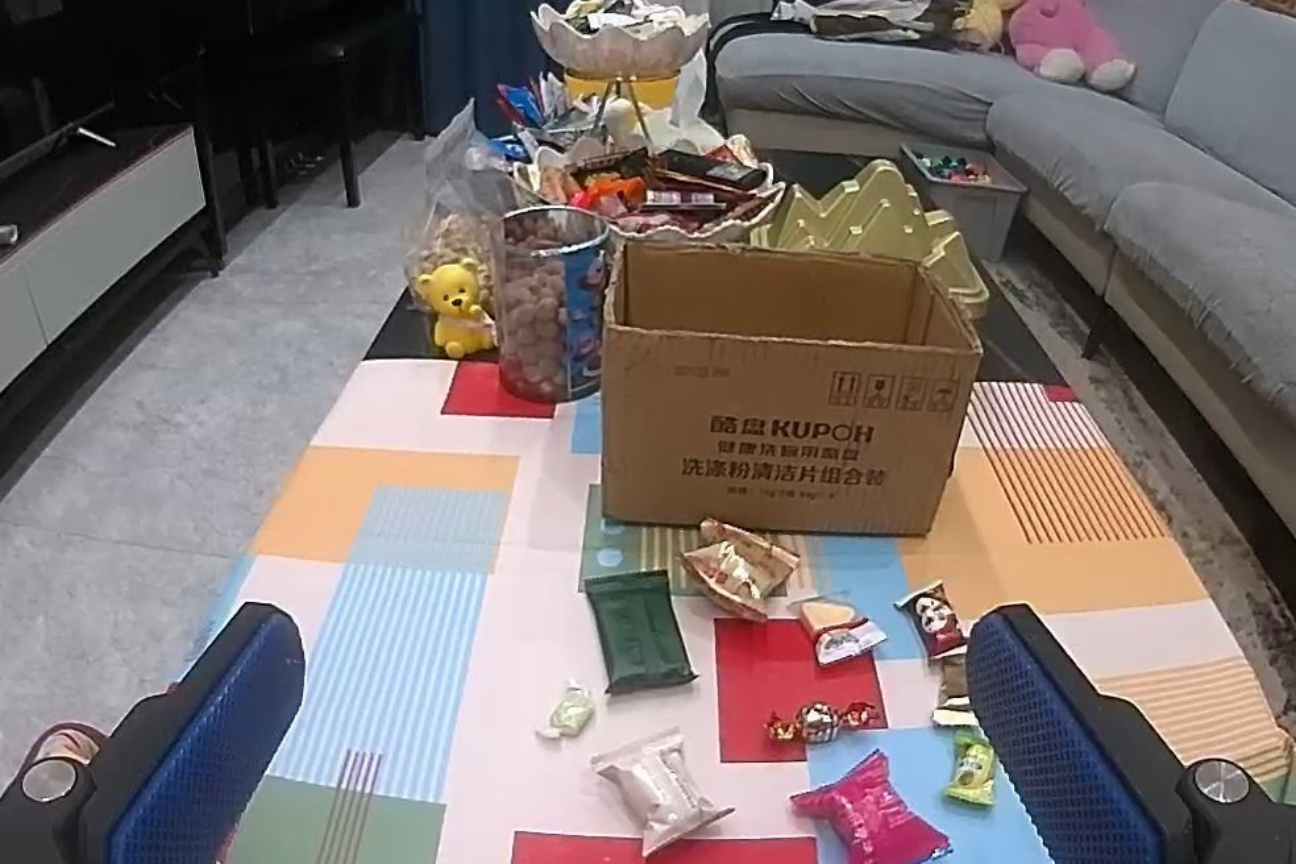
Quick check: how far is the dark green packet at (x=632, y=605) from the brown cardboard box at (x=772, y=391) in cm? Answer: approximately 15.6 centimeters
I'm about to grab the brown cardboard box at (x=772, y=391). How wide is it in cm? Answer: approximately 22.7 centimeters
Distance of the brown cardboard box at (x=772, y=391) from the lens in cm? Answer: approximately 48.5 centimeters
